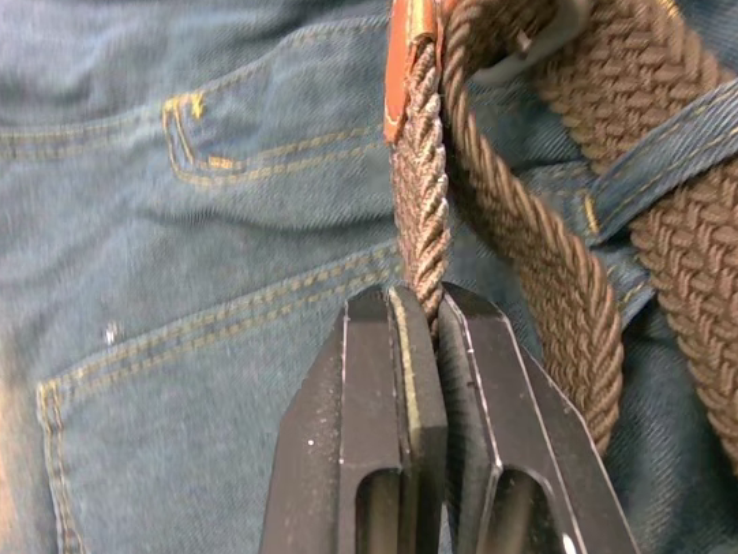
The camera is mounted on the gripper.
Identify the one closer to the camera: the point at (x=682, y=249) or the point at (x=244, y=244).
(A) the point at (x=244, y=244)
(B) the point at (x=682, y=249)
B
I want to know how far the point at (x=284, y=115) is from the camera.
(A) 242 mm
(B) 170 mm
B
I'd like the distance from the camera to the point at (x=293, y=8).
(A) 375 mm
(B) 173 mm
B
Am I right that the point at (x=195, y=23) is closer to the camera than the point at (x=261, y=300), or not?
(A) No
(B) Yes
A
